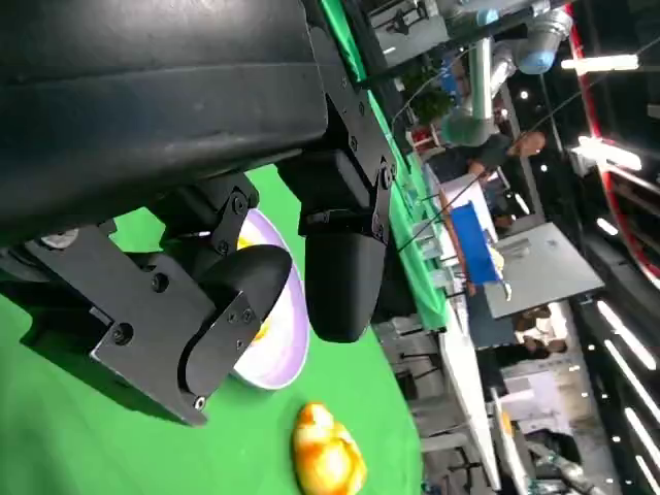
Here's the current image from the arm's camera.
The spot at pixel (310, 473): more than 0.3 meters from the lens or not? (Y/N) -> Y.
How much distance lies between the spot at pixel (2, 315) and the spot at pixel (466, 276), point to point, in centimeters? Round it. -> About 111 centimeters, straight-line.
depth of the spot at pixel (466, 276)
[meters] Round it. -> About 1.17 meters from the camera.
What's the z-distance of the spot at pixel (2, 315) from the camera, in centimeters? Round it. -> Roughly 21 centimeters.
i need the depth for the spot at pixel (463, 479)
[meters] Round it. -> 3.63 meters or so.
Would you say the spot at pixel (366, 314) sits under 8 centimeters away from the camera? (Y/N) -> N.
